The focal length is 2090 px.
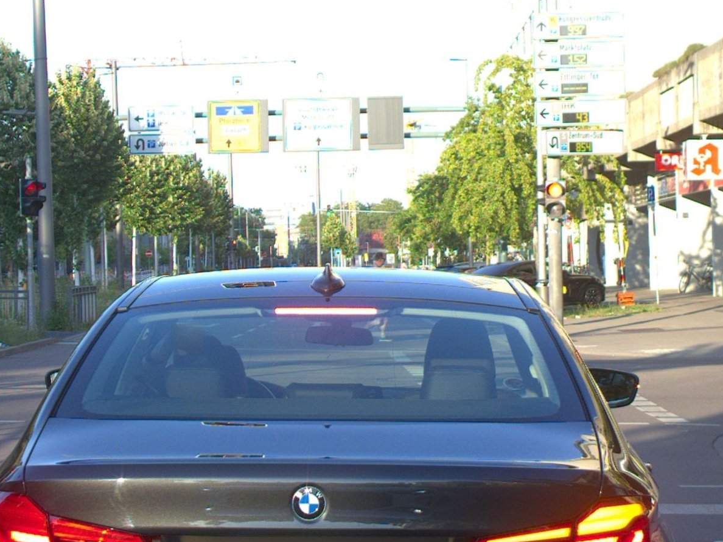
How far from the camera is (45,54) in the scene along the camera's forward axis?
52143mm

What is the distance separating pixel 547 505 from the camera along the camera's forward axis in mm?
4635

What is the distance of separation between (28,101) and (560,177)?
1380 cm

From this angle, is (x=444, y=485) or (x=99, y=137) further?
(x=99, y=137)

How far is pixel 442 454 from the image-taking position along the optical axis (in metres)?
4.67

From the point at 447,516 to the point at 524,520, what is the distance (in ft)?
0.56

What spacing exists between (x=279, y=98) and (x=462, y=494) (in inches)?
2877

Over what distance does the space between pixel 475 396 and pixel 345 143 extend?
2755 inches

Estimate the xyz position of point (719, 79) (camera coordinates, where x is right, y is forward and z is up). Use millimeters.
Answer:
(9423, 55377, 5030)

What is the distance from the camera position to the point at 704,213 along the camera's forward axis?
69974mm

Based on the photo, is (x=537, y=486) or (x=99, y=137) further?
(x=99, y=137)

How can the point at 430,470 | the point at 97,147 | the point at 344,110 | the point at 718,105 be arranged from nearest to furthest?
the point at 430,470 → the point at 718,105 → the point at 97,147 → the point at 344,110

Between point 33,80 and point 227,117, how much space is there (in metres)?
25.4

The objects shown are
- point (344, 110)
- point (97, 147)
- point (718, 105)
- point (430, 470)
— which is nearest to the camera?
point (430, 470)

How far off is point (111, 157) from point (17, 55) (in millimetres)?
10044

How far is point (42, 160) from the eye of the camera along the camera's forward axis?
168 ft

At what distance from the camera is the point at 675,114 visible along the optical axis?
63.8 meters

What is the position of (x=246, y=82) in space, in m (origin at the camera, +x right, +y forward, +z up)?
(-4.27, 77.36, 6.96)

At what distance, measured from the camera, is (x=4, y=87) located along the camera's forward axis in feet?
168

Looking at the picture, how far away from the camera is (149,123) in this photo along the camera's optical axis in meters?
74.8

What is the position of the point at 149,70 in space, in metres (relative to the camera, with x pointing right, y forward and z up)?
(-7.63, 74.84, 7.16)

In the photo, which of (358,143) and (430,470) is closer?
(430,470)

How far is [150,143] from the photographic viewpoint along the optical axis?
7510cm
